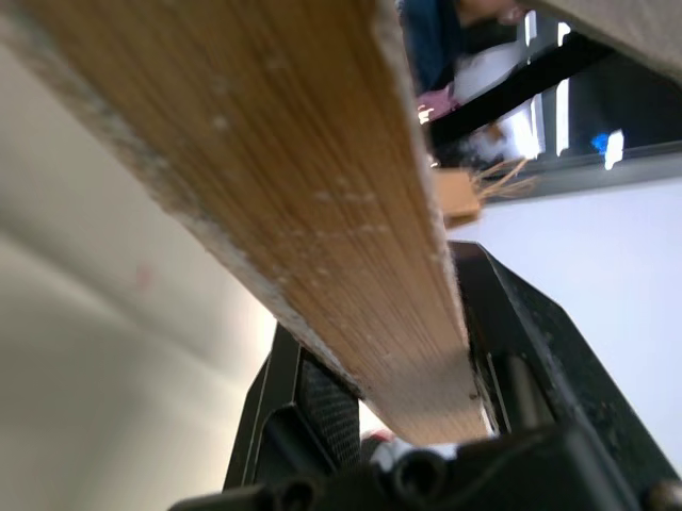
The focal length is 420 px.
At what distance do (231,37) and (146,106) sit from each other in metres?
0.013

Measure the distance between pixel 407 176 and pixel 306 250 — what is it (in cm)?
1.9

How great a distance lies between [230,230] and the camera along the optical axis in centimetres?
6.2

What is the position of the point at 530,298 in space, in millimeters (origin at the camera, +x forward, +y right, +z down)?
(70, 33, 7)

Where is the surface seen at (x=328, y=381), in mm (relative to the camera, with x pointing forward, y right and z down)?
(75, -1, 23)

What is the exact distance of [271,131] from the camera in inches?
1.95

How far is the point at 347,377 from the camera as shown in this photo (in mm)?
72

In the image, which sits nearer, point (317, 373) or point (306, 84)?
point (306, 84)

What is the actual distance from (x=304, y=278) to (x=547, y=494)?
0.043m

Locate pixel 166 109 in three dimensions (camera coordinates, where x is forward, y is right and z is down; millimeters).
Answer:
(47, -19, -17)

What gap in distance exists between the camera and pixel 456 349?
0.214 ft

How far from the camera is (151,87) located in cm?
4.5

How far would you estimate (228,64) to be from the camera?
44 mm

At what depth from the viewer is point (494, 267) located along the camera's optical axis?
2.93 inches

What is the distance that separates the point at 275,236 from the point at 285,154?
15 mm

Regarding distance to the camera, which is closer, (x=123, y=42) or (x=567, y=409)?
(x=123, y=42)

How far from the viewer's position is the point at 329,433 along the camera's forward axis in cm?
7.1

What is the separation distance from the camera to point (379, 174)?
0.054 m

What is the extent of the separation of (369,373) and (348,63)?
47mm

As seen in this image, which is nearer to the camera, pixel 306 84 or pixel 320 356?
pixel 306 84
